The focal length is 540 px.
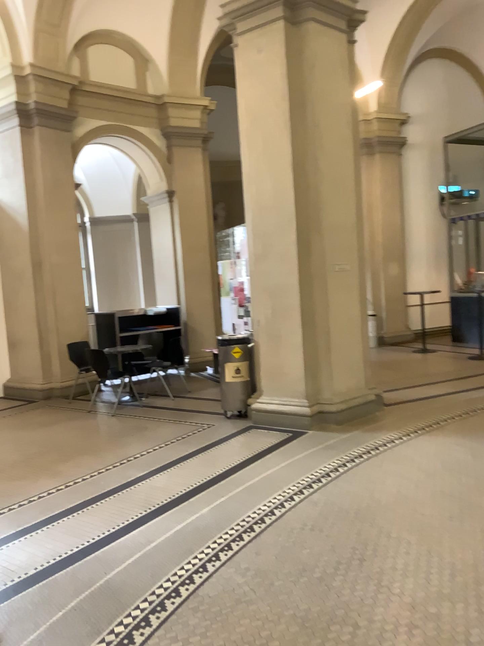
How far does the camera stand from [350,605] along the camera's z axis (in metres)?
2.44

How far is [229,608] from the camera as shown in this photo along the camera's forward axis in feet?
8.14

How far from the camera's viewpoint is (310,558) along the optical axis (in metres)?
2.88

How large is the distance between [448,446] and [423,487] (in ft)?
2.96

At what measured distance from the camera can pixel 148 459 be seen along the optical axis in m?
4.70

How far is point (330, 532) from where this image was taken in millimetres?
3141

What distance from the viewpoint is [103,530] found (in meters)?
3.38

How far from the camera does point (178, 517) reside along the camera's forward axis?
3498 millimetres

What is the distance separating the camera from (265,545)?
9.98 ft

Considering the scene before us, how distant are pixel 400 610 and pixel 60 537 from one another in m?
2.04

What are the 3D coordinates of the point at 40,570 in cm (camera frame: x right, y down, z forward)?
(-110, 135, 293)

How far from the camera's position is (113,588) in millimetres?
2715

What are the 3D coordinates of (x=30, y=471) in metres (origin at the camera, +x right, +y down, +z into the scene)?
(-1.80, 1.27, 4.57)

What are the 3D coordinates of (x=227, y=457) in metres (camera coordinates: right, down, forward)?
(-0.14, 1.16, 4.64)
